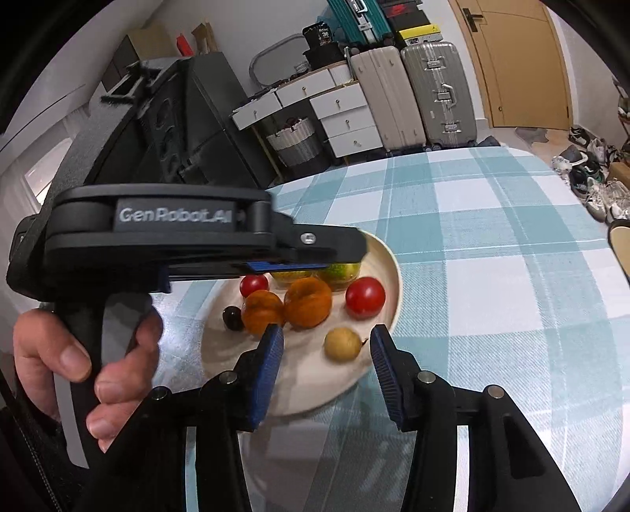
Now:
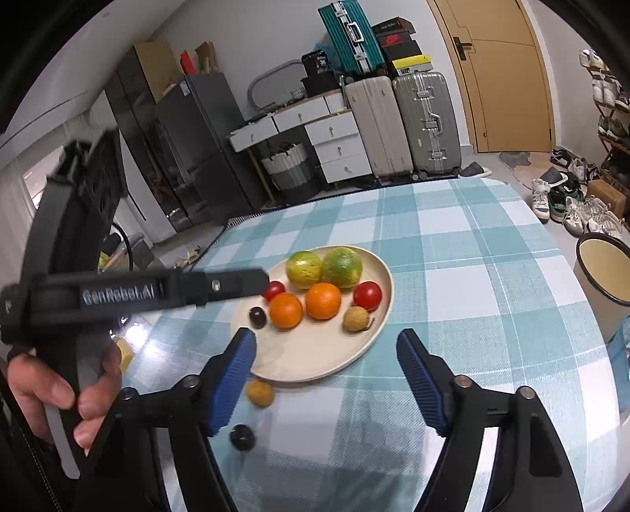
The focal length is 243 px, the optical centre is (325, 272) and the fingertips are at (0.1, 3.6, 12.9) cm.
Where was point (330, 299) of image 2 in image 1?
[317, 299]
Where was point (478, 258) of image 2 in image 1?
[513, 246]
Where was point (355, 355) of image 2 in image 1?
[349, 383]
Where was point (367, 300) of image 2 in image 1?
[365, 303]
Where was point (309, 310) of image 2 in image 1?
[292, 315]
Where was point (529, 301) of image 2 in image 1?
[577, 310]
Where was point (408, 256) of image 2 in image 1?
[423, 240]
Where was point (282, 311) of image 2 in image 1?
[256, 316]
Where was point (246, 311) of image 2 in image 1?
[222, 310]
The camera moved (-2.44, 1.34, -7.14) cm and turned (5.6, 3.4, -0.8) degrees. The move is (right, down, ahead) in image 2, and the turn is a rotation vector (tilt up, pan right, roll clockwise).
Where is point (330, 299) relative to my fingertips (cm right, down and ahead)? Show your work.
In image 1: (317, 299)
Lens distortion: small
Without the rotation = (317, 299) rotated by (-5.6, -3.4, 0.8) degrees = (302, 323)
Parallax in x = 302 - 330 = -28 px
Pixels from centre = 302 - 325 = -23 px
Depth = (focal length · move right - pixels from centre · move ahead) / parallax = (243 · (-2.44) - (-23) · (-7.14)) / (-28) = (-592.92 - 164.22) / (-28) = -757.14 / (-28) = 27.0 cm
Right of the camera = (x - centre x) · depth / focal length = (330 - 325) · 27.0 / 243 = 0.6 cm
Down from the camera = (y - centre y) · depth / focal length = (299 - 272) · 27.0 / 243 = 3.0 cm
From the fingertips = (right, down, depth) - fingertips = (0.6, 3.0, 27.0) - (0.1, 3.6, 12.9) = (0.5, -0.6, 14.1) cm
Between the fingers? no
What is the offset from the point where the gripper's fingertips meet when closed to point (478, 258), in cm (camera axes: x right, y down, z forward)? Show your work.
In image 1: (513, 246)
Lens distortion: too large to triangulate
Depth by eye ≈ 26.4 cm
Right of the camera ≈ 19.4 cm
Down from the camera ≈ -1.8 cm
From the fingertips = (right, down, depth) - fingertips = (19.4, -1.8, 26.4) - (0.1, 3.6, 12.9) = (19.3, -5.4, 13.5) cm
Between the fingers? no
